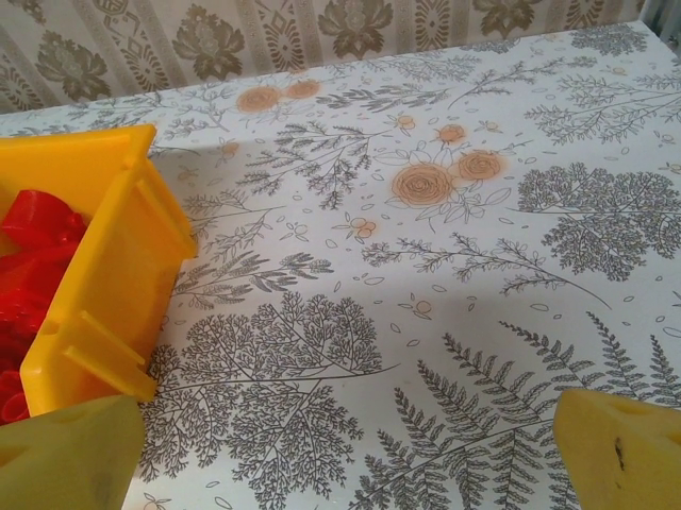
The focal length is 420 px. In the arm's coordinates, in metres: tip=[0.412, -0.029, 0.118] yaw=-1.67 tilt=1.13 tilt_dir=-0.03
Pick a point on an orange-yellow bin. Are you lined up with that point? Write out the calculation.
Orange-yellow bin: pixel (117, 266)
Spot straight below the gripper: (382, 493)
Gap right in the picture ≈ -0.111 m
Gap up in the picture ≈ 0.086 m
Picture right, in the arm's axes = (cos(yaw), sin(yaw)) = (cos(-1.67), sin(-1.67)) = (-0.099, -0.995)
Picture up, in the arm's axes = (-sin(yaw), cos(yaw)) = (0.995, -0.099)
Move = gap right × picture right + gap up × picture up = -0.111 × (-0.099, -0.995) + 0.086 × (0.995, -0.099) = (0.097, 0.102) m
Target = tip + move = (0.412, -0.029) + (0.097, 0.102) = (0.509, 0.073) m
Length of the move = √(0.097² + 0.102²) = 0.141 m
Lined up (within 0.02 m)? 0.141 ≥ 0.02, so no
